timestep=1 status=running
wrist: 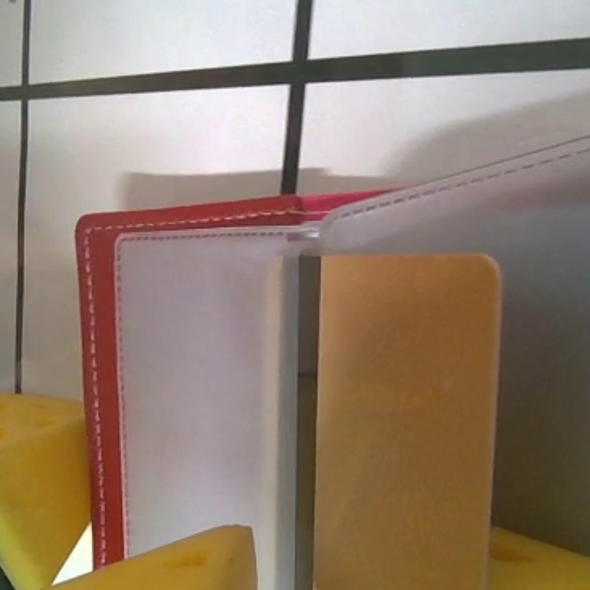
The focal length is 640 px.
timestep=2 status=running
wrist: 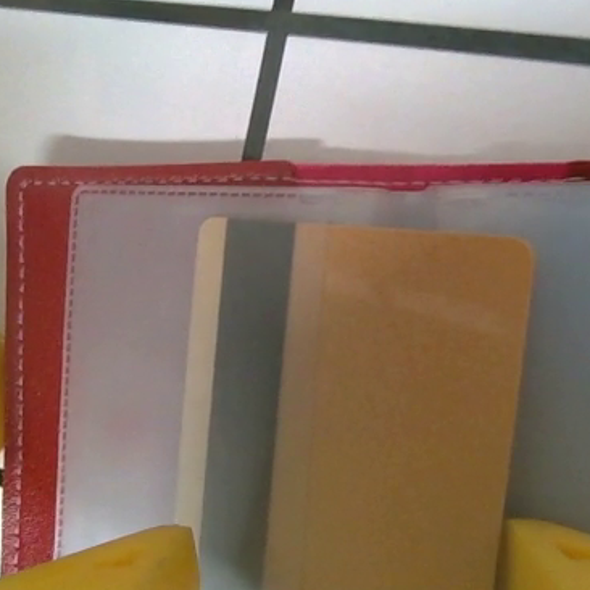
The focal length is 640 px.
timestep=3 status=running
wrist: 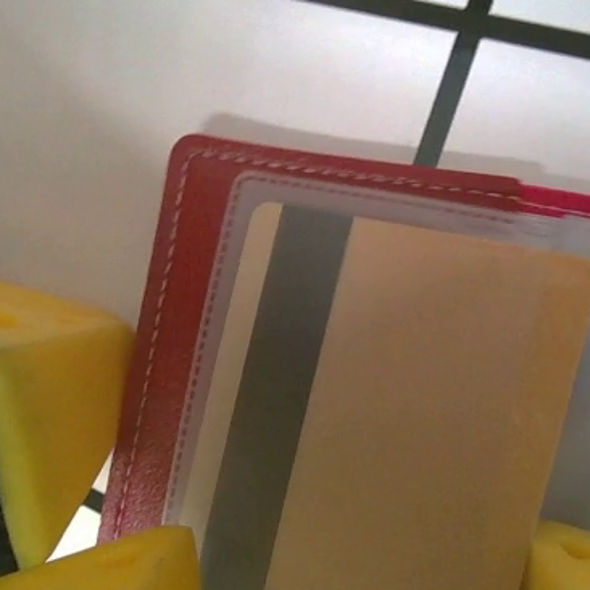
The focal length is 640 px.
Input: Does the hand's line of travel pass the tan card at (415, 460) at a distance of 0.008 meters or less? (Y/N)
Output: N
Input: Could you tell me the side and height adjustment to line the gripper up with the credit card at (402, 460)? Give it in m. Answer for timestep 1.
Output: right: 0.006, up: 0.026
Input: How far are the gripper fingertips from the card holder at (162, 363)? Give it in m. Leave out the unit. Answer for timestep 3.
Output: 0.043
